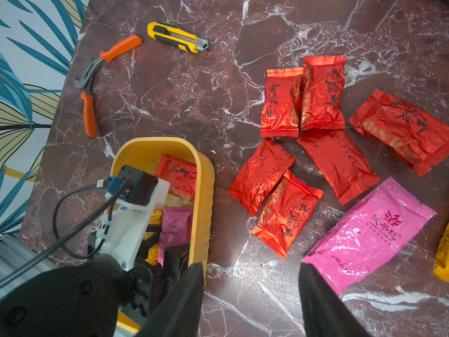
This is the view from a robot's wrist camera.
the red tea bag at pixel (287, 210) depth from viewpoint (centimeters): 24.6
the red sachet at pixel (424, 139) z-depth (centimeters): 21.1
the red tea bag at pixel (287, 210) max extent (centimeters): 9.3
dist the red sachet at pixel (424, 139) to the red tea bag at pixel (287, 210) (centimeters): 16.9
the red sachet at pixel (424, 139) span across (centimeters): 5.1
